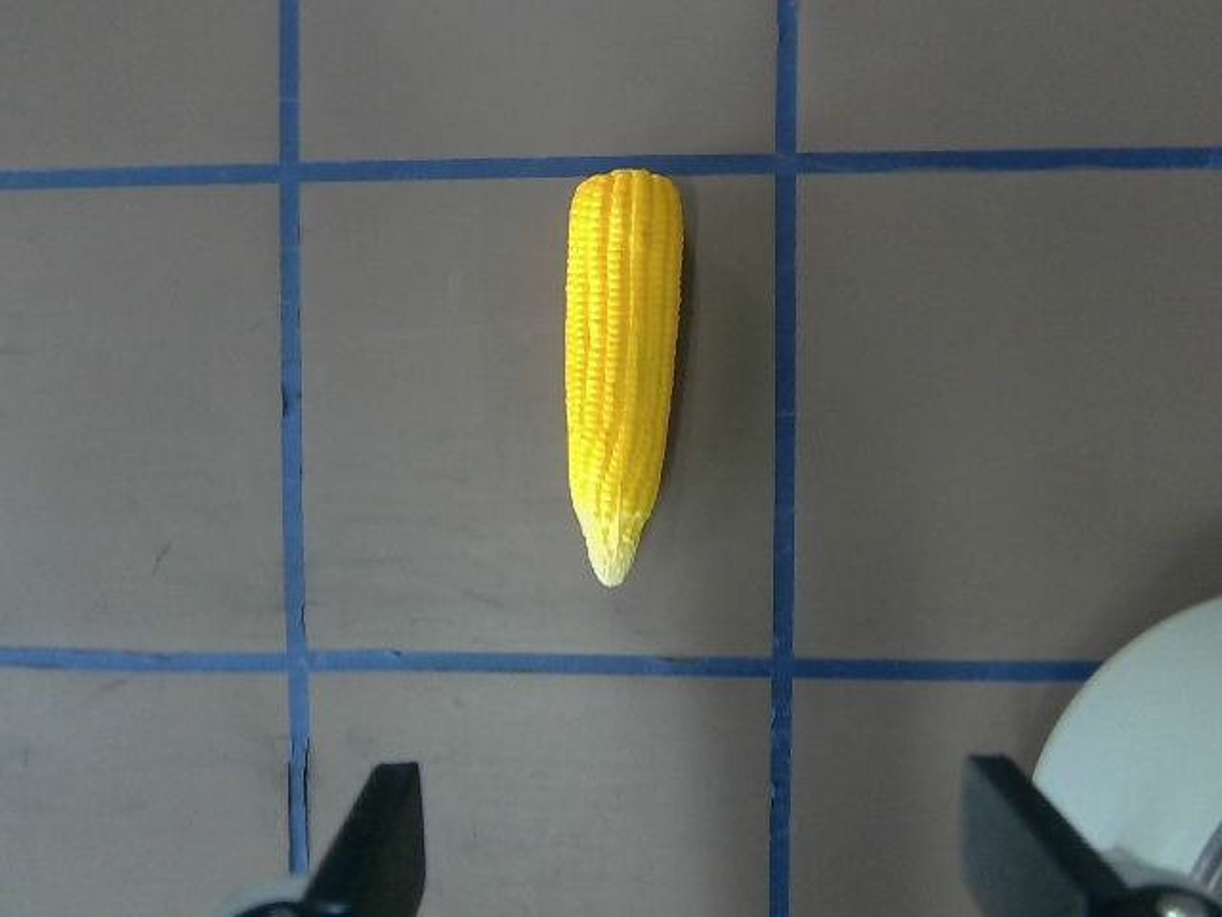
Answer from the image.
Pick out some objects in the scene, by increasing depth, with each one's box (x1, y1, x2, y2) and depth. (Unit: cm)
1. white plate: [1035, 598, 1222, 873]; 32.4 cm
2. yellow corn cob: [565, 170, 684, 586]; 38.5 cm

